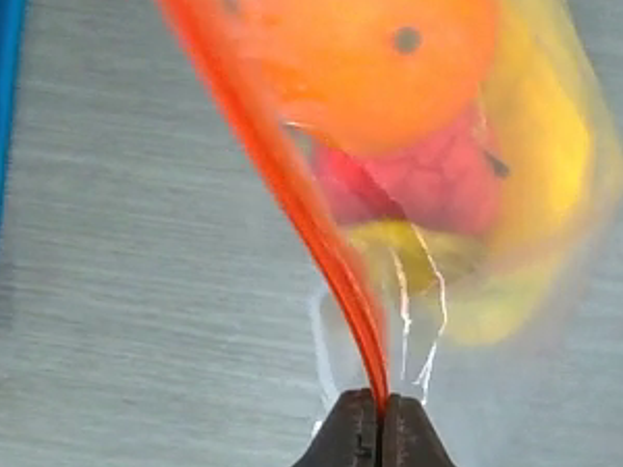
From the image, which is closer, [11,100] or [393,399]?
[393,399]

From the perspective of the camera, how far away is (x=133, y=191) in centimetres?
37.2

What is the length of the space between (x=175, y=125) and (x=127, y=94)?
0.024 meters

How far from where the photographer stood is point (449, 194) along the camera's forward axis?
369 mm

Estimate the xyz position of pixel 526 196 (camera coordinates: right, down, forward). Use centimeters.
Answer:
(9.8, -1.7, 36.4)

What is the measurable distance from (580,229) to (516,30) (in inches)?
3.67

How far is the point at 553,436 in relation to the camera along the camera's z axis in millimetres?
364

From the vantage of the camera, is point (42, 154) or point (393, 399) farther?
point (42, 154)

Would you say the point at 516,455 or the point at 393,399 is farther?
the point at 516,455

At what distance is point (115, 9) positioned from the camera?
1.214ft

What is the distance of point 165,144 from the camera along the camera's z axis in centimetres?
37.0

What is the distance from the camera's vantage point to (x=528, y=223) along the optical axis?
1.196 ft

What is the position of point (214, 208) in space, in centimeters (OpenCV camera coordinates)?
(-4.2, -1.0, 37.0)

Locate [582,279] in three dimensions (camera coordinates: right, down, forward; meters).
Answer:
(0.124, 0.021, 0.361)

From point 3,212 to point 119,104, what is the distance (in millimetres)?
70

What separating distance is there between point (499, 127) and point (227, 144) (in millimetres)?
121

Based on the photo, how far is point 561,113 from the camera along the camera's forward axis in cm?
36.1

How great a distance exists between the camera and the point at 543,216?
364 millimetres

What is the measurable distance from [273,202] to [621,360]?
0.176 m

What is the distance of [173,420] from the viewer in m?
0.374

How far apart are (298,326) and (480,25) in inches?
6.16
